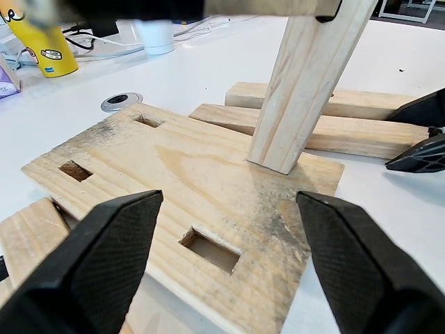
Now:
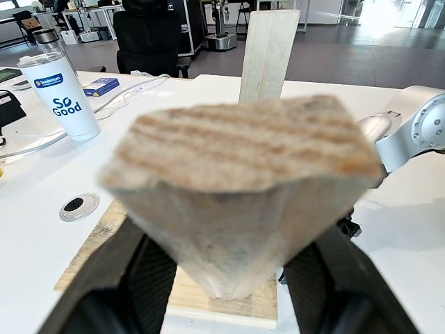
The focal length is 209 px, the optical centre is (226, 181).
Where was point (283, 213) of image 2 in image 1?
moved
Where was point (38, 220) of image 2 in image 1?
[84, 105]
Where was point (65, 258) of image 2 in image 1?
hidden
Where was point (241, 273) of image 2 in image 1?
moved
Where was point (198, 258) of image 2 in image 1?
moved
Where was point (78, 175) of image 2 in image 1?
[136, 78]
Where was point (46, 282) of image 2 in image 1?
hidden
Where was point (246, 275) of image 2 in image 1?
moved
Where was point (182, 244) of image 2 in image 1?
moved
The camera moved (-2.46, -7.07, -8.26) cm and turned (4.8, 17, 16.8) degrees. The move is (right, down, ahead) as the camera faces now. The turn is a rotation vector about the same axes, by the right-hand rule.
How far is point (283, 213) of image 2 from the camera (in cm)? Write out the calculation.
In image 1: it moved, so can't triangulate
Depth ≈ 5.1 cm
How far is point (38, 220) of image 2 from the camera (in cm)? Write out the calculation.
In image 1: (84, 105)
Lens distortion: small
With the camera's turn undone = (84, 105) rotated by (-4.8, -17, -16.8) degrees = (-49, 171)
Shift in x = -49 - 38 = -87 px
Pixels from centre = -49 - 226 = -275 px
Depth = (focal length × move right - pixels from centre × move ahead) / shift = (209 × (-2.46) - (-275) × (-8.26)) / (-87) = (-514.14 - 2271.5) / (-87) = -2785.64 / (-87) = 32.0 cm
